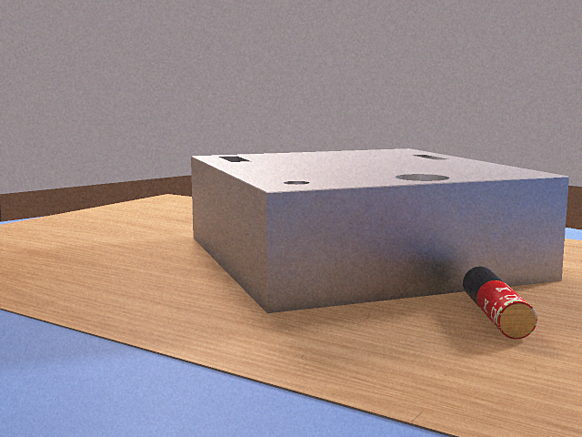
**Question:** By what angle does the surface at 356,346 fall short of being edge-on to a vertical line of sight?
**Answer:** about 90°

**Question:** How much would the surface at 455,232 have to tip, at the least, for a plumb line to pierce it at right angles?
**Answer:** about 90°

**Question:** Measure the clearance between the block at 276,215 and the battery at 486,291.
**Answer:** about 0.4 inches

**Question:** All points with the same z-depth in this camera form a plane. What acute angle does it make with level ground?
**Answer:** about 79°

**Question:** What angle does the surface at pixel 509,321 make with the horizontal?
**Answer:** about 90°

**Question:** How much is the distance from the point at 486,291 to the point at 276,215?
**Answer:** about 4.4 inches

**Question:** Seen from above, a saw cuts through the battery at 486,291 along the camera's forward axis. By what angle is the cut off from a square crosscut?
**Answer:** about 89°

